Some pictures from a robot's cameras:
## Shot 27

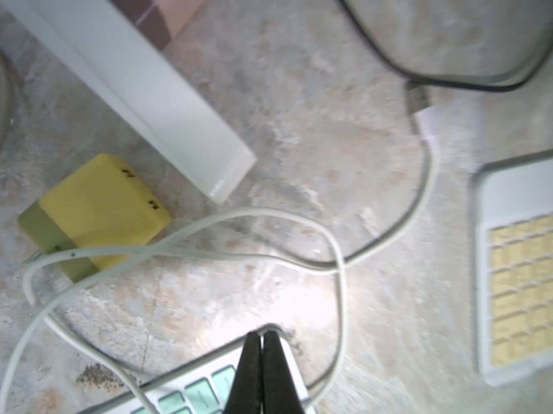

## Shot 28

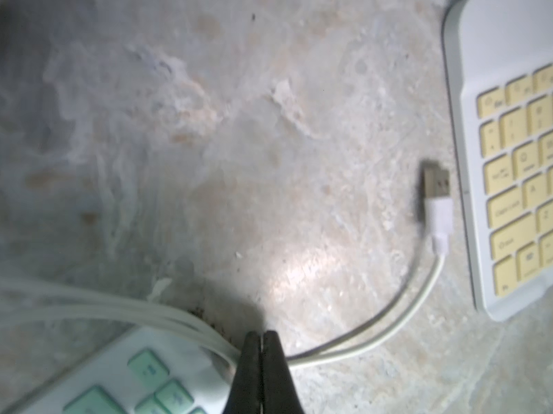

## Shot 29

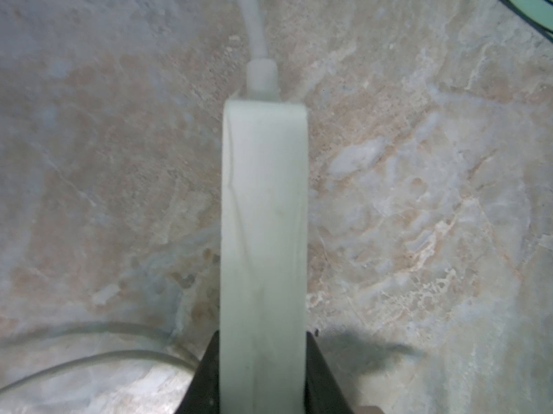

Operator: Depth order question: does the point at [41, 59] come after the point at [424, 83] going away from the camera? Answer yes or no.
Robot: no
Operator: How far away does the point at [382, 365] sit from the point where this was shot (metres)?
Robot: Maybe 0.132 m.
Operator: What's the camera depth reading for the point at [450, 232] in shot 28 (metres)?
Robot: Close to 0.119 m.
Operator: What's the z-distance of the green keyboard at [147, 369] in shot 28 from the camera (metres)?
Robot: Somewhere near 0.083 m.
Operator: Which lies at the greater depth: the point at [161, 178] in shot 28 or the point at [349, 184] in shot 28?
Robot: The point at [349, 184] in shot 28, I'd say.
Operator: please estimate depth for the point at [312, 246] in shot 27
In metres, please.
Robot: 0.145 m, roughly.
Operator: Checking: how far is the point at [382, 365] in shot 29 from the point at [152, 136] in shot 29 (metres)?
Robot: ~0.161 m
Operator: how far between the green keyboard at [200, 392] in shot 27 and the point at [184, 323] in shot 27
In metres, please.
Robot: It comes to 0.044 m.
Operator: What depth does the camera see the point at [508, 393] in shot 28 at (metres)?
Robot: It's about 0.161 m away.
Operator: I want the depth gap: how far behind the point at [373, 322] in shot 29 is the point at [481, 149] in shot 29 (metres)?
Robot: I'd say 0.029 m.
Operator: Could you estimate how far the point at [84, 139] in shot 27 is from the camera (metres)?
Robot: Close to 0.113 m.
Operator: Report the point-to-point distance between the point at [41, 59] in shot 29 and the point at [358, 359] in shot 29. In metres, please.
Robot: My estimate is 0.193 m.
